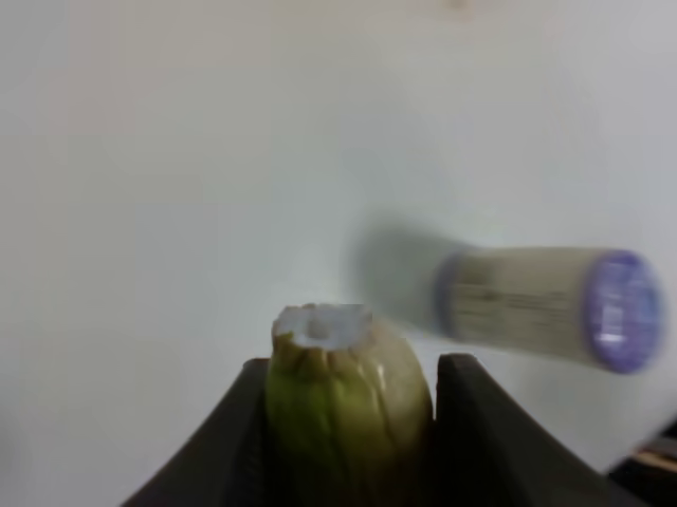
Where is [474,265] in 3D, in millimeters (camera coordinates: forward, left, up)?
(395, -81, -7)

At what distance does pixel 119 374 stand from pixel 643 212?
1.444 feet

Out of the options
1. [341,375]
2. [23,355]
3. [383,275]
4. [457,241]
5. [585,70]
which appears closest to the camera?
[341,375]

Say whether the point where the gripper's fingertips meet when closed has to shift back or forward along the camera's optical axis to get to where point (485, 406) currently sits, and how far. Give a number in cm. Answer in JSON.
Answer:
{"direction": "back", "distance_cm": 2.5}

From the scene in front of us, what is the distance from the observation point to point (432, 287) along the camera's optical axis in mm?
411

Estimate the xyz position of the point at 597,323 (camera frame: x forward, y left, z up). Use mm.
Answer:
(318, -125, -34)

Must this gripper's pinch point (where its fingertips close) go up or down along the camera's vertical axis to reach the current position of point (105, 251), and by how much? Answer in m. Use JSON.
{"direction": "up", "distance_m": 0.029}

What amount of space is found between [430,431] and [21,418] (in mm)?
238

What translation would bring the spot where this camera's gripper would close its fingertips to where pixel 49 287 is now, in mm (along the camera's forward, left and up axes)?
(168, 133, 13)

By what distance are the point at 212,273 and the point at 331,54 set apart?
0.146 meters

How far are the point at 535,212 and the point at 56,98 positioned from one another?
0.324 metres

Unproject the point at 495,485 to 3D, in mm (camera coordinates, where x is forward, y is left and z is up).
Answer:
(82, -19, -29)

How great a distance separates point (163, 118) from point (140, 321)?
0.100 m

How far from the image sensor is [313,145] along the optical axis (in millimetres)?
366

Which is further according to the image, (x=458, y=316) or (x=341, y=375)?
(x=458, y=316)

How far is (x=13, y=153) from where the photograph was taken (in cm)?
28.1

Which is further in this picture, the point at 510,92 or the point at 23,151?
the point at 510,92

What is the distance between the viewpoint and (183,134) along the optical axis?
324 millimetres

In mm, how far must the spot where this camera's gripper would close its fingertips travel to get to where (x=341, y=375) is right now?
29

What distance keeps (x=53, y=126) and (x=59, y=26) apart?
0.149ft

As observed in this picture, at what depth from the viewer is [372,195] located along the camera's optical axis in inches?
15.27

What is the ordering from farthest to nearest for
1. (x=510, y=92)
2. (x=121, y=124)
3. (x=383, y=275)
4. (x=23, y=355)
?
(x=510, y=92) → (x=383, y=275) → (x=121, y=124) → (x=23, y=355)

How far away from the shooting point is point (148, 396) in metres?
0.311

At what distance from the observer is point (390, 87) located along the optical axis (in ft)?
1.307

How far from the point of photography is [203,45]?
331 mm

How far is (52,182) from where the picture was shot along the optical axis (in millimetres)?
289

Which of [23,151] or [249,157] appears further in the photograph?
[249,157]
